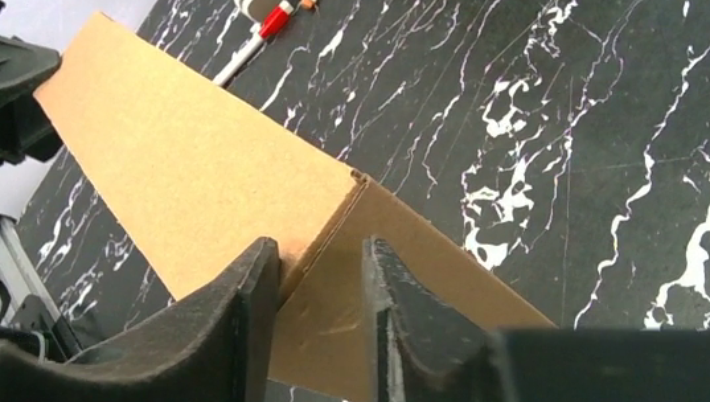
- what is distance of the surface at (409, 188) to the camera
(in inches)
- About 14.7 in.
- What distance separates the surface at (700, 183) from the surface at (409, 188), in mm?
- About 164 mm.
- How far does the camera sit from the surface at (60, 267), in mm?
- About 608 mm.
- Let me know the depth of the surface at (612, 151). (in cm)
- About 30.3 cm.
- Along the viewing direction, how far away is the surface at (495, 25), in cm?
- About 38.6 cm.
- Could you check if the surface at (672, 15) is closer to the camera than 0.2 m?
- No.
